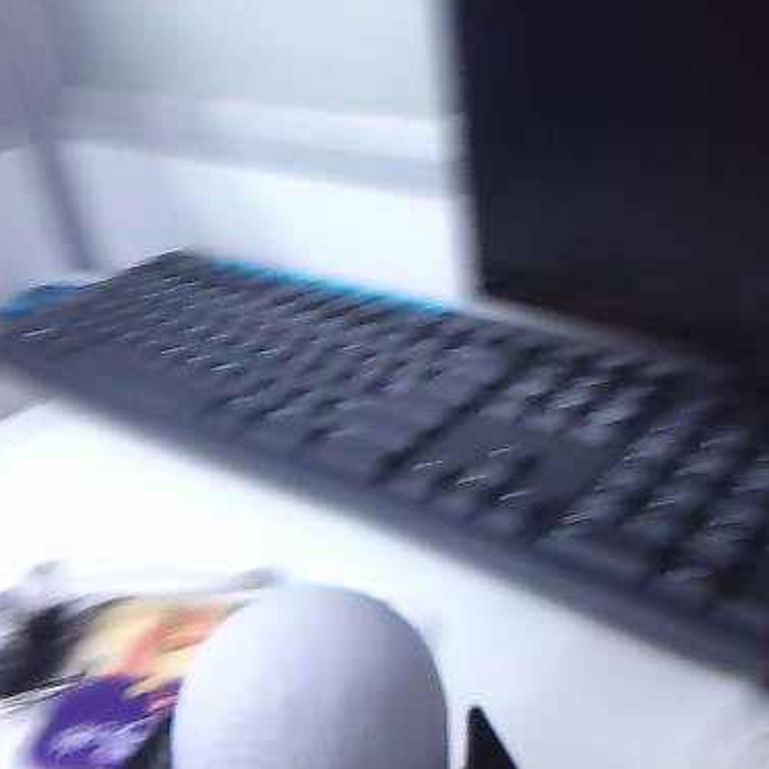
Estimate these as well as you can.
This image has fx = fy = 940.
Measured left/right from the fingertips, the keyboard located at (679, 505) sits 9.0 centimetres right.
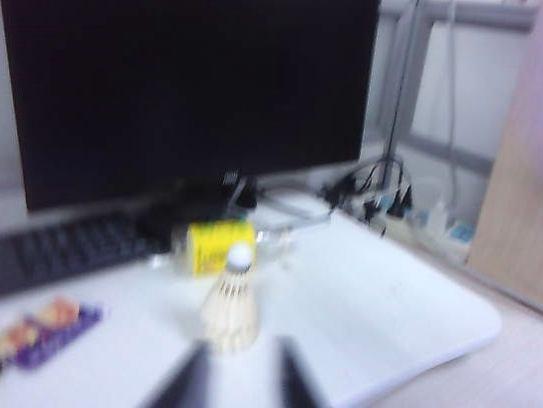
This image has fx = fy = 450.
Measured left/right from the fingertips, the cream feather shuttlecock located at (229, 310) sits 5.8 centimetres left.
